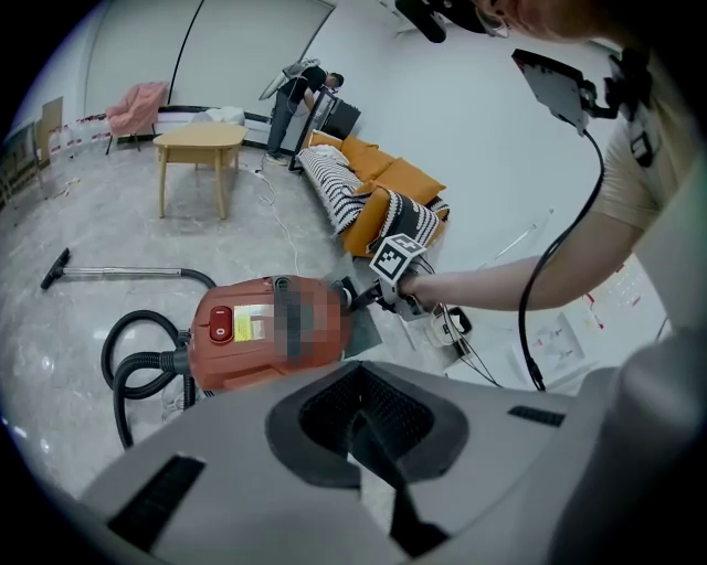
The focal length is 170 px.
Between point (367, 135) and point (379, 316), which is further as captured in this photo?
point (367, 135)

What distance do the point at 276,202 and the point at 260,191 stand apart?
8.34 inches

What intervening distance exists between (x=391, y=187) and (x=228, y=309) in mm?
1275

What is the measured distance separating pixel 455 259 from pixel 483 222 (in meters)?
0.33

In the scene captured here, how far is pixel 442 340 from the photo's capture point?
3.164 ft

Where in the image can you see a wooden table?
(198, 145)

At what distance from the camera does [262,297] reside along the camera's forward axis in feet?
0.86

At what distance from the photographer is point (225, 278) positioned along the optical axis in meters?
0.66

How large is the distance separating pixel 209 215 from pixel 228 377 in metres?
1.12

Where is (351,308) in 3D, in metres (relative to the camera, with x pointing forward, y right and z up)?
(0.423, -0.012, -0.068)

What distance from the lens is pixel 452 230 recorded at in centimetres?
111.3

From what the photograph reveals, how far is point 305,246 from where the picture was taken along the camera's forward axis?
3.474ft

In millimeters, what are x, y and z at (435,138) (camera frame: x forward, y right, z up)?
(1098, 682, 1236)

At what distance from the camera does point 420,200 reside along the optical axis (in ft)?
3.43

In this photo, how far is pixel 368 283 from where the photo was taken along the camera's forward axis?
1130 millimetres

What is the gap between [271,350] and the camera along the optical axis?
0.712 feet

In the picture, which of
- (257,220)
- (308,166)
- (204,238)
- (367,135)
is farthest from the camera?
(367,135)

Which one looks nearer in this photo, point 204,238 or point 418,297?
point 418,297
